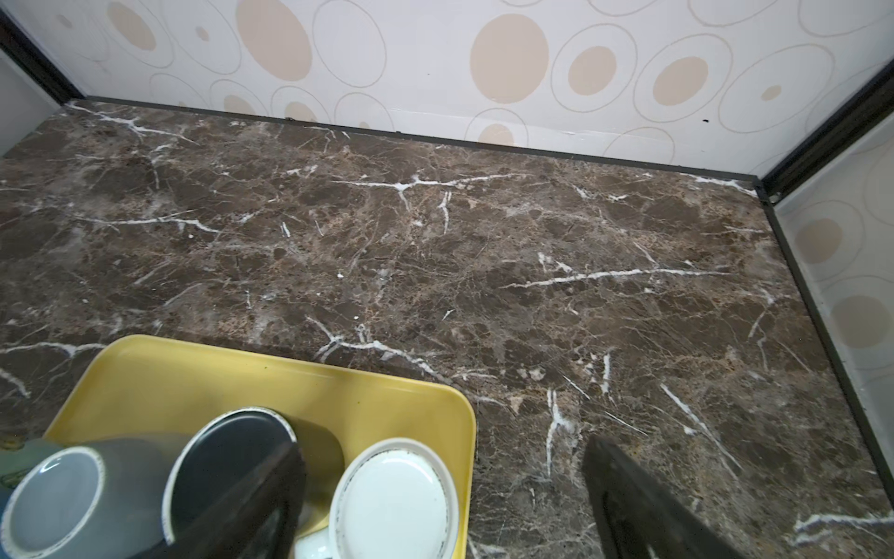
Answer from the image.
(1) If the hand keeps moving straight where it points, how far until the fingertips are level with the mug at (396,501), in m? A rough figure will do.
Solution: 0.05 m
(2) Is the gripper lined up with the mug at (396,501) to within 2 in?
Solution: no
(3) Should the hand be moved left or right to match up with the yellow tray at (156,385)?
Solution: left
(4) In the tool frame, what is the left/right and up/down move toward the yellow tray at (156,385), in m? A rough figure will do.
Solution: 0.28 m to the left, 0.14 m down
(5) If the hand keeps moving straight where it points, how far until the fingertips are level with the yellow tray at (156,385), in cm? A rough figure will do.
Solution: 17 cm
